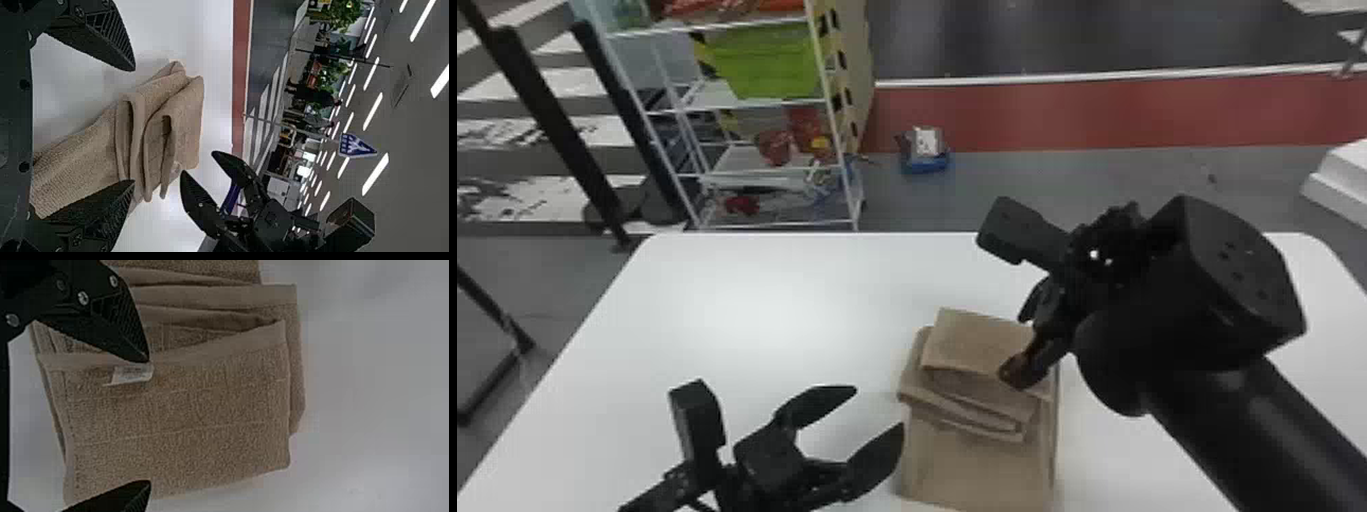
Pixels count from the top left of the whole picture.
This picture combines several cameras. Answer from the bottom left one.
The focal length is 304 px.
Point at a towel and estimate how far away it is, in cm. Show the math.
Location: (193, 415)
Edges: (45, 382), (299, 362)
Apparent size = sqrt((299 - 45)^2 + (382 - 362)^2) = 255 px
Actual size ≈ 19.8 cm
Depth = focal length * actual size / apparent size = 304 * 19.8 / 255 = 23.6 cm
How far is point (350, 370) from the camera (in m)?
0.321
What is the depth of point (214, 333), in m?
0.246
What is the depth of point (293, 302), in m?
0.259
